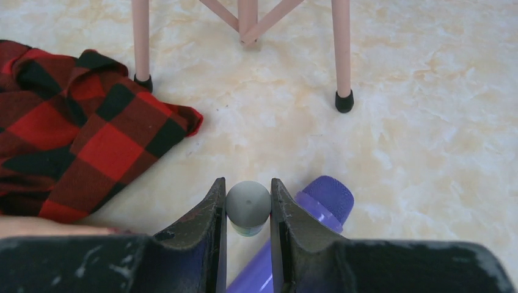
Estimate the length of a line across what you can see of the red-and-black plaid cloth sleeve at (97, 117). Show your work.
True span ≈ 16.1 cm
Edges: (86, 215), (104, 56)
Apparent span = sqrt((104 - 86)^2 + (215 - 56)^2) = 160 px
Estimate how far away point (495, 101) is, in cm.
31.0
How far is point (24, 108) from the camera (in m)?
0.222
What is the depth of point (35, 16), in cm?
33.9
